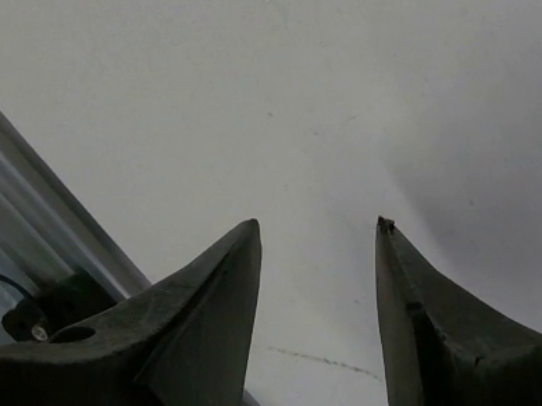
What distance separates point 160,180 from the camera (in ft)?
0.81

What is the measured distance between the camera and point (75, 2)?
0.21m

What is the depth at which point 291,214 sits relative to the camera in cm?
23.6

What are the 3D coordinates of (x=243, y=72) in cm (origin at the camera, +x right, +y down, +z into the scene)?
(-1.0, -4.9, 20.7)

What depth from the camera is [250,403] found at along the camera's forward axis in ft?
1.03

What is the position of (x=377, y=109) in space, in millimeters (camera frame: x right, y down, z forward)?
(39, -35, 198)

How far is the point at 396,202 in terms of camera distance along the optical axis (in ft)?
0.71

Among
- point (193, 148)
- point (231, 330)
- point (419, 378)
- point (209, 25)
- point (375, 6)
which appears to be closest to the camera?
point (419, 378)

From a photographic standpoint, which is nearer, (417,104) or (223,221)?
(417,104)

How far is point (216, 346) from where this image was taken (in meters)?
0.10

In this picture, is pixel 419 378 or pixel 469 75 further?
pixel 469 75

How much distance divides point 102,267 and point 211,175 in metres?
0.09

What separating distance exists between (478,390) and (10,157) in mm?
263

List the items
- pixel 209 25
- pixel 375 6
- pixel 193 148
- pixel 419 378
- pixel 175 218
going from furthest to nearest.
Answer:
pixel 175 218 > pixel 193 148 > pixel 209 25 > pixel 375 6 > pixel 419 378

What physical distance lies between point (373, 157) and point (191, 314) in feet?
0.45

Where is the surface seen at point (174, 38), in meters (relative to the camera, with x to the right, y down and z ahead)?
(-0.036, -0.063, 0.208)

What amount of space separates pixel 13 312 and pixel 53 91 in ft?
0.46

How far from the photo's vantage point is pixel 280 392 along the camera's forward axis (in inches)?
11.88

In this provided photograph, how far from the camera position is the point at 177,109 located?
0.738ft

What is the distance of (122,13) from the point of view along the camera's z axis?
210 millimetres

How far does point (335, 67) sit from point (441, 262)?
0.09 m

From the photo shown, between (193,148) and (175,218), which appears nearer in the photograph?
(193,148)
